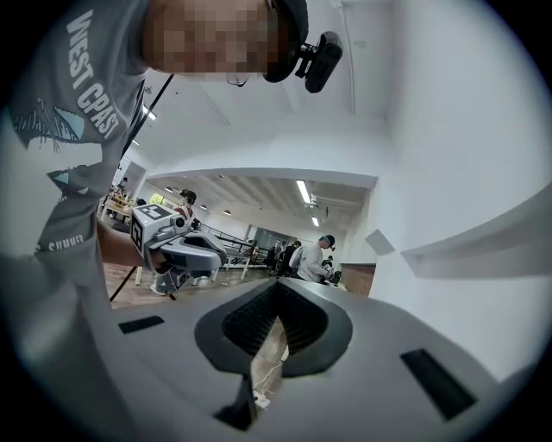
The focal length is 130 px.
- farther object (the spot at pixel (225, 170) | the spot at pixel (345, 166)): the spot at pixel (225, 170)
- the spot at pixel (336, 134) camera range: 1.24 m
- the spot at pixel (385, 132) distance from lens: 1.01 m
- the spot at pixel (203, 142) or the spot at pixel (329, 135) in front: the spot at pixel (329, 135)
